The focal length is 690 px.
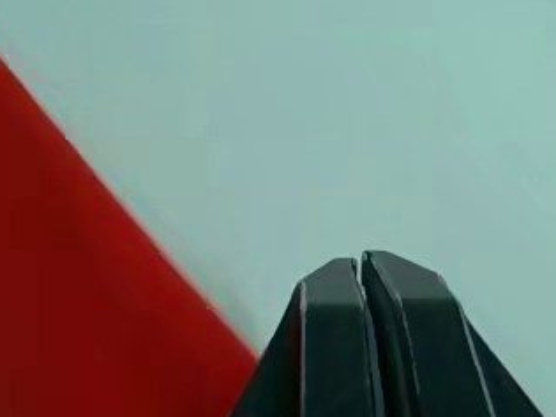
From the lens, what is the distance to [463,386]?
6.4cm

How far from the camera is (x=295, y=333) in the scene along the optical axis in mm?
72

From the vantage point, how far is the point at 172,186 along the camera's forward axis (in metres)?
0.160

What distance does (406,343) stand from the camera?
2.66 inches

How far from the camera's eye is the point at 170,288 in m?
0.136

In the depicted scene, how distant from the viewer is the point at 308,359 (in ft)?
0.220

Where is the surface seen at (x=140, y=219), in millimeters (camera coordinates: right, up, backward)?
(-30, -3, -151)

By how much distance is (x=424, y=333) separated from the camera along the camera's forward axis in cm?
6.8

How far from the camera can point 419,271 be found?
8.2 cm

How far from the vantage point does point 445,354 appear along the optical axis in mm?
67
